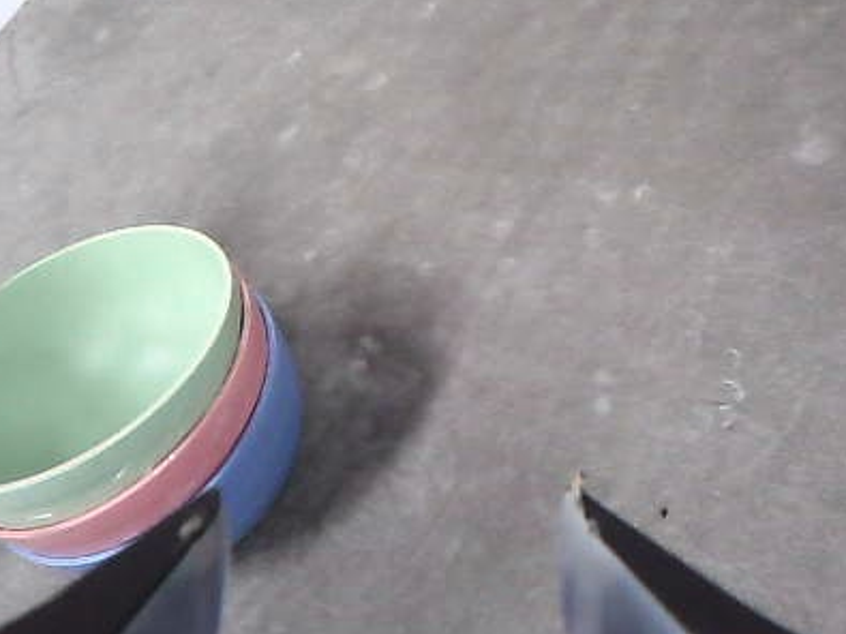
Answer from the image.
Horizontal direction the red bowl at column 195, row 461 must be moved in the image to align with the gripper: right.
Which way the green bowl at column 67, row 363 moves to reach the red bowl at column 195, row 461, left or right in the image: right.
Vertical direction in the photo, the red bowl at column 195, row 461 to the green bowl at column 67, row 363: up.
